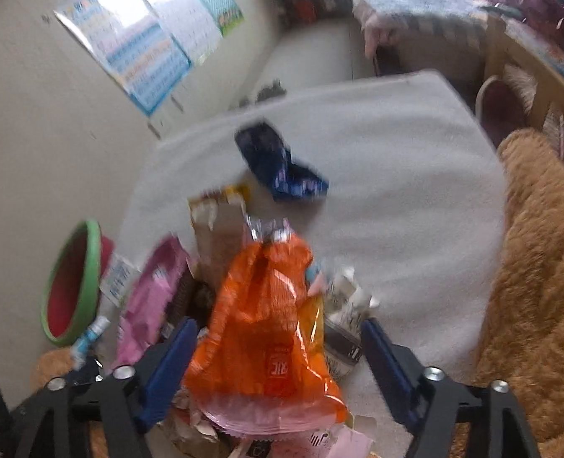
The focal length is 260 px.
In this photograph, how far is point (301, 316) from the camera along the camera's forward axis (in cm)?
12.4

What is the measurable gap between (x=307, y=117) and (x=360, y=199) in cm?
15.7

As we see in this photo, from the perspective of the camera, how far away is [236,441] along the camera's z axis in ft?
0.347

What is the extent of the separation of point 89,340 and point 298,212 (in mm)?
253

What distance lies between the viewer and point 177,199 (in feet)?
1.099

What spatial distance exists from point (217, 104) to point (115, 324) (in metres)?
1.101

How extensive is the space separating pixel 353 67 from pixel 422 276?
1367mm

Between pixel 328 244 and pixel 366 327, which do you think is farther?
pixel 328 244

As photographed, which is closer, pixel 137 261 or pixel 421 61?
pixel 137 261

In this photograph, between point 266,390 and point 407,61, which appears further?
point 407,61

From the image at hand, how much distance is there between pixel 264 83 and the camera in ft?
4.458

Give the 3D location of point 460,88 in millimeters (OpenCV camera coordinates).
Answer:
(446, -371, 462)

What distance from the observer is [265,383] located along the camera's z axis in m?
0.112

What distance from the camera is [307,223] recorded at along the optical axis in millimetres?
244

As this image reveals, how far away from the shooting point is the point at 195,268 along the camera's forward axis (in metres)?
0.199

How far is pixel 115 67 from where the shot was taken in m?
0.575

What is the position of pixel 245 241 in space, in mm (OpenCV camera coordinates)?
(-23, 7, 158)
